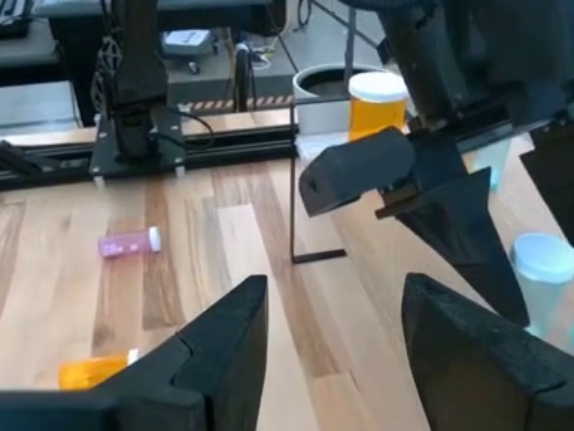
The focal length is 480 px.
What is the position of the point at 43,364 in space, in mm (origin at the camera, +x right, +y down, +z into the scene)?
(-207, 127, 410)

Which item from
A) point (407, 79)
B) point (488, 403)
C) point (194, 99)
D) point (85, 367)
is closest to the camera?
point (488, 403)

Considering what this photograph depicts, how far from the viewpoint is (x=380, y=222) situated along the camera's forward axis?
1.882ft

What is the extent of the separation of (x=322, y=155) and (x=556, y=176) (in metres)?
0.130

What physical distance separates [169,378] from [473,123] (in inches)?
7.22

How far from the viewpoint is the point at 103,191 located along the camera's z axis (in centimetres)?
63.5

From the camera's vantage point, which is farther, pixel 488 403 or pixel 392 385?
pixel 392 385

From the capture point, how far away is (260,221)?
0.576 meters

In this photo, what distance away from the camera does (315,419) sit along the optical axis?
0.368 meters

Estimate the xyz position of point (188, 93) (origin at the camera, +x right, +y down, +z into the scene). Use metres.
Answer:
(-0.591, -0.736, 2.894)

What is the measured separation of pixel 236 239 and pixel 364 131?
0.233 meters

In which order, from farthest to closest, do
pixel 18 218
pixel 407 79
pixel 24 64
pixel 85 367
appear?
pixel 24 64 → pixel 18 218 → pixel 85 367 → pixel 407 79

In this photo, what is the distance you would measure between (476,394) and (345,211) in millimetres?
524

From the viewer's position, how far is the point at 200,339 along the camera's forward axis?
7.3 centimetres

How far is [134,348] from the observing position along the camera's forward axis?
1.392 feet

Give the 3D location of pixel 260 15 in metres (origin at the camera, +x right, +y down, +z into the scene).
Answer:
(-0.058, -0.430, 1.030)

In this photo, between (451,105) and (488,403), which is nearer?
(488,403)

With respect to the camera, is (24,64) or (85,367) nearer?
(85,367)

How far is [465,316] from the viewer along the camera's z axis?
0.269 ft

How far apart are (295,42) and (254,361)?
3972 mm

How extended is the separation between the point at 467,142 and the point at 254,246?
35.8cm

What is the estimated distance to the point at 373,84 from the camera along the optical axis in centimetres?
35.6

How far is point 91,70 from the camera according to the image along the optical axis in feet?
3.083
